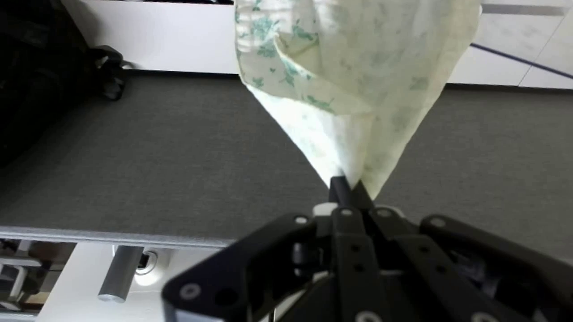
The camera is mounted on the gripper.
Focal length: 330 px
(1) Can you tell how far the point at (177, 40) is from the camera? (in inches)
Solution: roughly 27.4 in
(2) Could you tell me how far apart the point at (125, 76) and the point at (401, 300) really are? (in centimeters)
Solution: roughly 81.7 cm
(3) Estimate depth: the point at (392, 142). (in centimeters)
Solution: roughly 17.3 cm
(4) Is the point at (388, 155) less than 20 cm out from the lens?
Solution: yep
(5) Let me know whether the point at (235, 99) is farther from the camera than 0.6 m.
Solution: yep
